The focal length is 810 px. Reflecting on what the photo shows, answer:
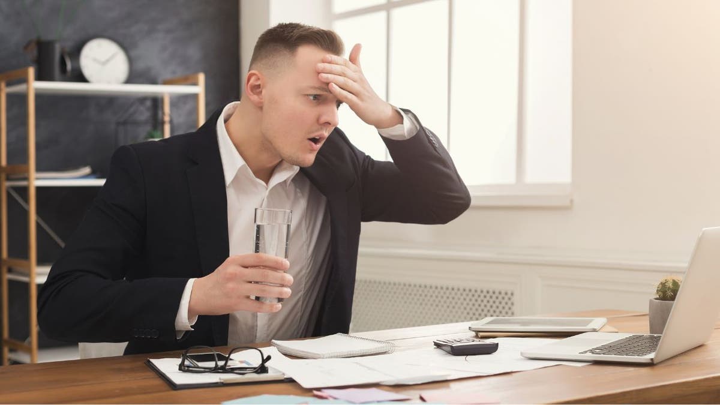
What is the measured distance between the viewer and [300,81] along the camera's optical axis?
6.28 ft

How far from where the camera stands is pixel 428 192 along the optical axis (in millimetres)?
2213

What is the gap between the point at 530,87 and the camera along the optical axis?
3572mm

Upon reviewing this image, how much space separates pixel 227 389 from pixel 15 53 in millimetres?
3477

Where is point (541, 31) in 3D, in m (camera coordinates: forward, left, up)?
(3.53, -0.79, 0.75)

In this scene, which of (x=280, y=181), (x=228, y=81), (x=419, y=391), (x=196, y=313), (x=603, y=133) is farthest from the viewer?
(x=228, y=81)

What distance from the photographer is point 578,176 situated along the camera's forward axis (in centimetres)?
318

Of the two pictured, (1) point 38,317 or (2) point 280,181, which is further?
(2) point 280,181

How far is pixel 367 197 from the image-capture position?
228cm

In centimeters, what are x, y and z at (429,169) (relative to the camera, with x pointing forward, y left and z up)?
(215, -19, 9)

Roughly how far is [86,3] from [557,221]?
9.07ft

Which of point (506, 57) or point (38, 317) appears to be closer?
point (38, 317)

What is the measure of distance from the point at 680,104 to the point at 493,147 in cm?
106

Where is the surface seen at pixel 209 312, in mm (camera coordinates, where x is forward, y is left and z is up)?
(1491, 278, -204)

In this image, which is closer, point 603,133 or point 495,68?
point 603,133

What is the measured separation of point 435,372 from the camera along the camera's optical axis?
53.7 inches

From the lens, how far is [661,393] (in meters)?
1.30

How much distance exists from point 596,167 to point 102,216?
6.61ft

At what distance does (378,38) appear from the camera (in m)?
4.34

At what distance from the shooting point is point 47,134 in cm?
424

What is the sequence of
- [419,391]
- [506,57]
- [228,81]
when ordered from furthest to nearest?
[228,81] → [506,57] → [419,391]

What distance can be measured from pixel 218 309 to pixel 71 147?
314 centimetres

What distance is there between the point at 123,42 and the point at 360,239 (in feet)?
5.65
